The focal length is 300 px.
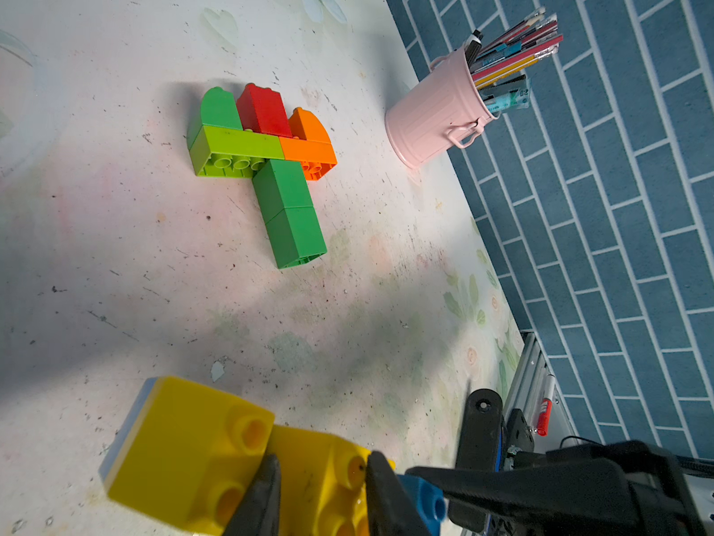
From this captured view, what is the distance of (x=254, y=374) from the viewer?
8.44 inches

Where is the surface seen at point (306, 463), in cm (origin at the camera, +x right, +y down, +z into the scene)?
(-1.4, 5.2, 8.0)

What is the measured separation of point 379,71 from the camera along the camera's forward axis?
1.571 feet

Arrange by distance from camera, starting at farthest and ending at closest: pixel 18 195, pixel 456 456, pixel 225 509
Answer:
pixel 456 456 > pixel 18 195 > pixel 225 509

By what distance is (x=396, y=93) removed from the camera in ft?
1.645

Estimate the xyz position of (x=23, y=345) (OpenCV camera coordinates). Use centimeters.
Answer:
(-16.9, 3.6, 13.1)

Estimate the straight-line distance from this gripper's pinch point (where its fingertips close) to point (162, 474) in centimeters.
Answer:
4.6

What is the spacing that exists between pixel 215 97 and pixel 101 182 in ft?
0.316

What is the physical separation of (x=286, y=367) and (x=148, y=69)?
238 mm

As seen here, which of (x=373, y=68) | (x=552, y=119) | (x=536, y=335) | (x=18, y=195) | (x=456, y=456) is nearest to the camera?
(x=18, y=195)

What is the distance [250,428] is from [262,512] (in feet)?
0.064

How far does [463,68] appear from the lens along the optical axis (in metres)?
0.374

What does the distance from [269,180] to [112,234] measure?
0.116m

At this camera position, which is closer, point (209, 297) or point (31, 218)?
point (31, 218)

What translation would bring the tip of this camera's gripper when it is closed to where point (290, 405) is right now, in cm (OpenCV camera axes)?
(-4.3, 4.7, 13.8)

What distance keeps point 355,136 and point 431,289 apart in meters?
0.214

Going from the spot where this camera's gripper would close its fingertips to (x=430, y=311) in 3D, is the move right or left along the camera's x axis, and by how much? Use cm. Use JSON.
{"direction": "right", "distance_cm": 10.7}

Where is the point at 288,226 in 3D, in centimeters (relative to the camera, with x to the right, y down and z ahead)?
(-5.7, -3.0, 23.7)

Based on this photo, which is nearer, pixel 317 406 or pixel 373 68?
pixel 317 406

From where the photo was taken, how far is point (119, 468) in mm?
66

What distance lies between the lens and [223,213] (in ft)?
0.754

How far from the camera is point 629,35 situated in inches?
19.22

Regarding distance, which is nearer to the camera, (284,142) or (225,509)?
(225,509)

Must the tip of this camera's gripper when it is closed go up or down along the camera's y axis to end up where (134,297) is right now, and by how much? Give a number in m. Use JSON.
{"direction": "up", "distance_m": 0.039}

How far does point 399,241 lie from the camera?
403 mm

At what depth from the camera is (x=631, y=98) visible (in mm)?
506

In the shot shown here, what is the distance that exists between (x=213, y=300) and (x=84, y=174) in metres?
0.106
